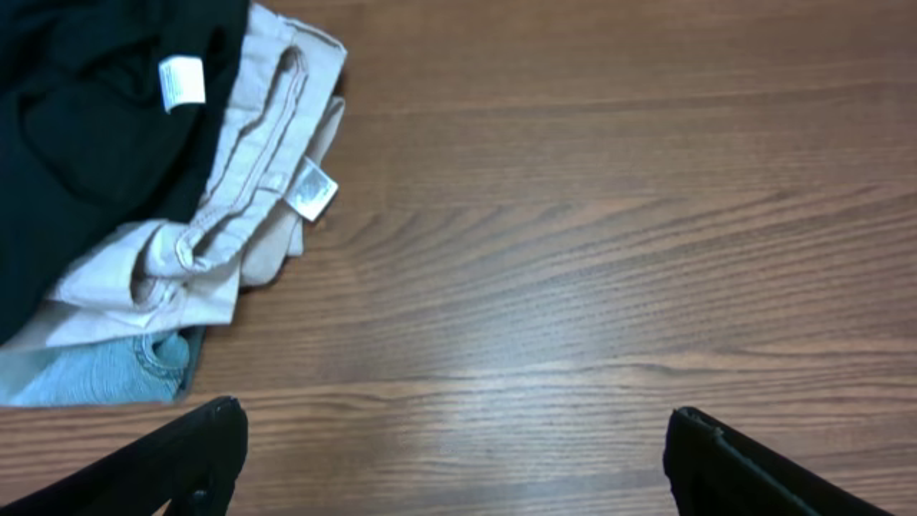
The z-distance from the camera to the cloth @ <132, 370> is 0.26m.
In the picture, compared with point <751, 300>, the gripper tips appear lower.
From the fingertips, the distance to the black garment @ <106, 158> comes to 0.26m.
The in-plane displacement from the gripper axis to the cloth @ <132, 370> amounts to 0.19m to the left and 0.10m down.
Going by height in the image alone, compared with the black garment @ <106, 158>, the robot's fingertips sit lower.
